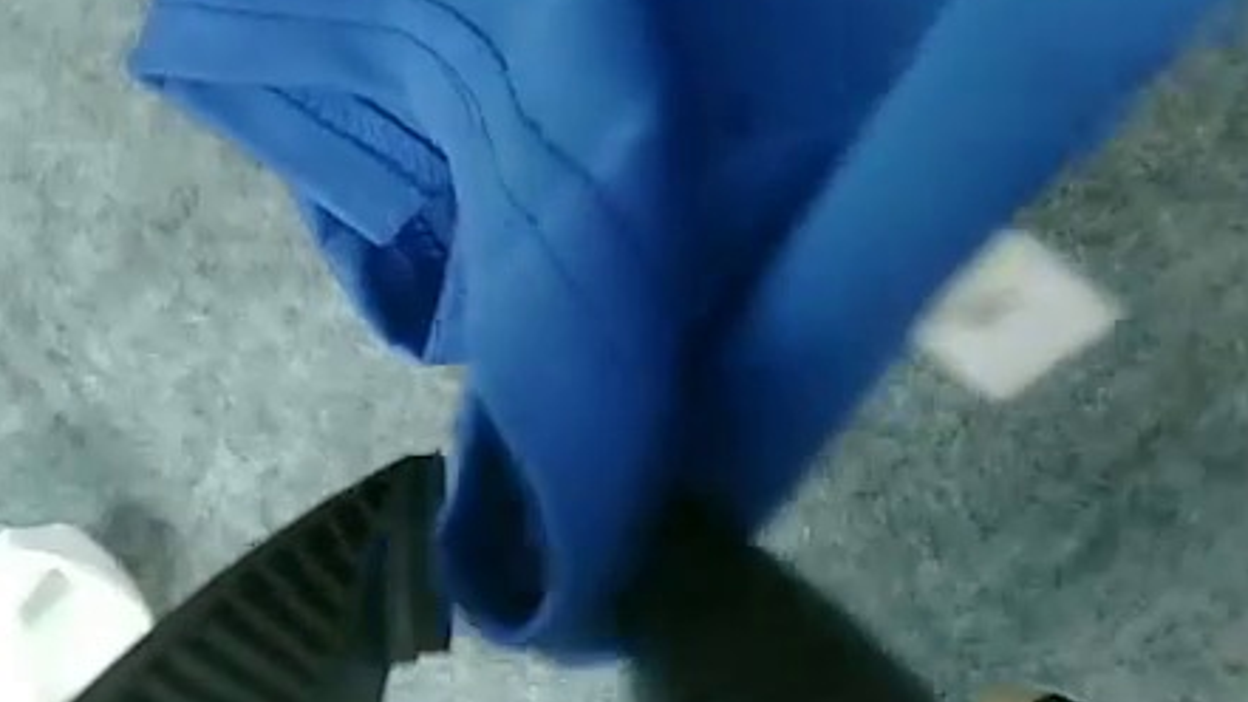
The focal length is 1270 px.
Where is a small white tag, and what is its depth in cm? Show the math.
Pixel: (1020, 309)
Opposite edges: (958, 378), (1072, 264)
Span in pixels = sqrt((1072 - 958)^2 + (378 - 264)^2) = 161 px
Real span ≈ 2.5 cm
Distance from the camera = focal length * real span / span in pixels = 1270 * 2.5 / 161 = 19.7 cm
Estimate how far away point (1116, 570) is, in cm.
21.6
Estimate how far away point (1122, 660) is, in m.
0.220
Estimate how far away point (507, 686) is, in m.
0.233
